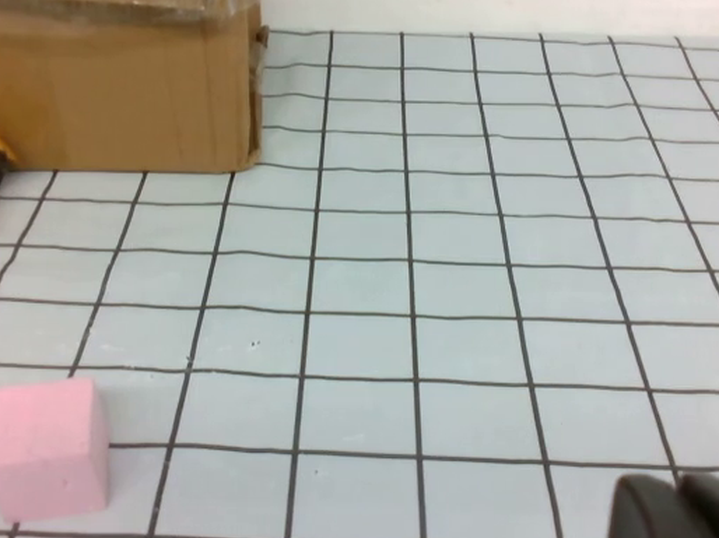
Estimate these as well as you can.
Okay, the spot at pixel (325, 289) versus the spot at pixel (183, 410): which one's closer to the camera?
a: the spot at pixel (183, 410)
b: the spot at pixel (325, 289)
a

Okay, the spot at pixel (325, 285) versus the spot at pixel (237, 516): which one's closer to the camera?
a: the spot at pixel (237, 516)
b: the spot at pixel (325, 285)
a

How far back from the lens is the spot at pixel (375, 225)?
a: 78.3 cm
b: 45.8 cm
b

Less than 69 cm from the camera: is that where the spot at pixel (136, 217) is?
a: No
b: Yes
b

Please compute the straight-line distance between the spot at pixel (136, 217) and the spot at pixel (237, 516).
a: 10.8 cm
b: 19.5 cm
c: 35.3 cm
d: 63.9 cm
b

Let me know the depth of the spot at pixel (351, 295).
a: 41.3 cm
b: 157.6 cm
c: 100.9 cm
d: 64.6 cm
a

